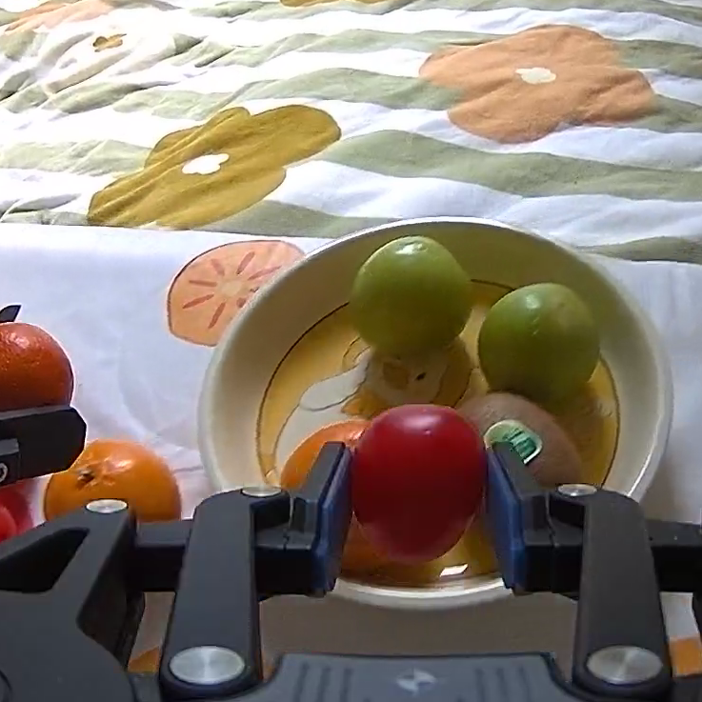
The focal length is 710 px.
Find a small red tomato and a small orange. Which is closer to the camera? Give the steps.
Small red tomato: pixel (421, 464), depth ≈ 13.2 cm
Small orange: pixel (130, 472), depth ≈ 26.4 cm
Compare the depths: 13.2 < 26.4
Answer: small red tomato
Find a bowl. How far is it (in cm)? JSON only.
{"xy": [289, 370], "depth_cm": 33.8}
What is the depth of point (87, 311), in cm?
39.4
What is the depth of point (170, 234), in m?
0.436
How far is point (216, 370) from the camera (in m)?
0.307
